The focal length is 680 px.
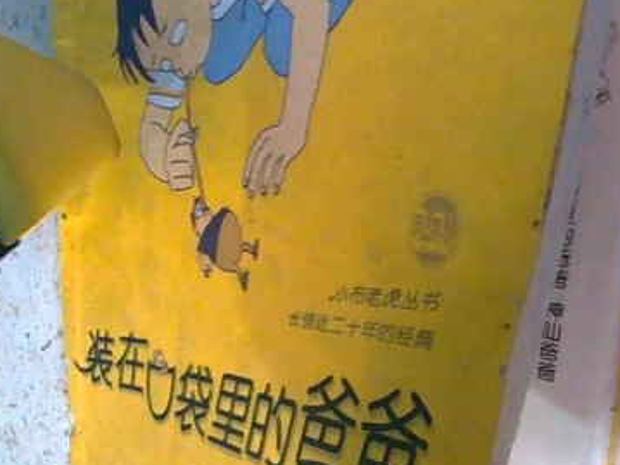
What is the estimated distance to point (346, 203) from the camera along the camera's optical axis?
0.375ft

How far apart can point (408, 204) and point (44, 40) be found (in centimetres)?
13.7

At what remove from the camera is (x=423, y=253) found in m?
0.10

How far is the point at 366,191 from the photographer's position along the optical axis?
111 mm

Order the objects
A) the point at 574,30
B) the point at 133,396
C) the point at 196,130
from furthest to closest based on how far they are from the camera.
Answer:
the point at 133,396
the point at 196,130
the point at 574,30

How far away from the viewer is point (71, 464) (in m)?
0.19

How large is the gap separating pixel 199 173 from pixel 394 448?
68 millimetres

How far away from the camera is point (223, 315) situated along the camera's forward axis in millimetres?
138

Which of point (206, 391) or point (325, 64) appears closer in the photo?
point (325, 64)

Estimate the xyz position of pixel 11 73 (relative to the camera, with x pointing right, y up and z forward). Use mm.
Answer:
(-44, 23, 105)

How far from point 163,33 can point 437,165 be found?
74 mm

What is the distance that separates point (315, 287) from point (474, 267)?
3.2cm

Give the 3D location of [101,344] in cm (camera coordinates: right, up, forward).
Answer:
(-5.2, -2.8, 17.1)

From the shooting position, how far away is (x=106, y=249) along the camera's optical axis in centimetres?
16.7

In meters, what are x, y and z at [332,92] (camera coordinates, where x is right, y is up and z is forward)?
(0.004, 0.023, 0.116)

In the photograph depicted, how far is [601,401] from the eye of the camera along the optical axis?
0.365ft

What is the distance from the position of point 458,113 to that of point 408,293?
0.094 feet

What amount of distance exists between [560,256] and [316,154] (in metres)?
0.04

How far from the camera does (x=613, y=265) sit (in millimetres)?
108

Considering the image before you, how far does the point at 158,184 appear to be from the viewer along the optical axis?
5.94 inches

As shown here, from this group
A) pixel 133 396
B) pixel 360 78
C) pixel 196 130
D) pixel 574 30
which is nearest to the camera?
pixel 574 30

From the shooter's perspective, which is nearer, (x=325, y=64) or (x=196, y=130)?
(x=325, y=64)

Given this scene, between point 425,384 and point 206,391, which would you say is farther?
point 206,391
